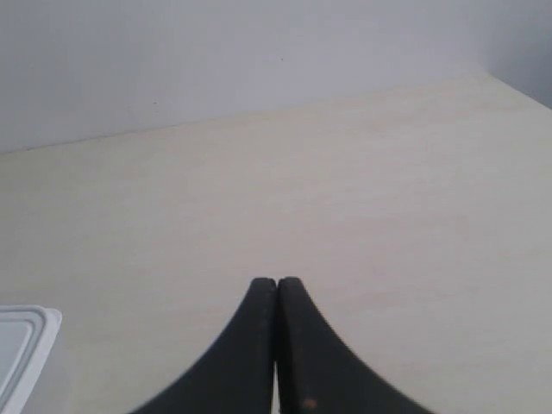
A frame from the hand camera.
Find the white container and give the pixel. [21, 344]
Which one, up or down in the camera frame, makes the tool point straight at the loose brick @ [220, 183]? No loose brick in this image
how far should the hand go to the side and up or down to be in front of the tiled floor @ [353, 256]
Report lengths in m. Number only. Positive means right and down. No tiled floor in view
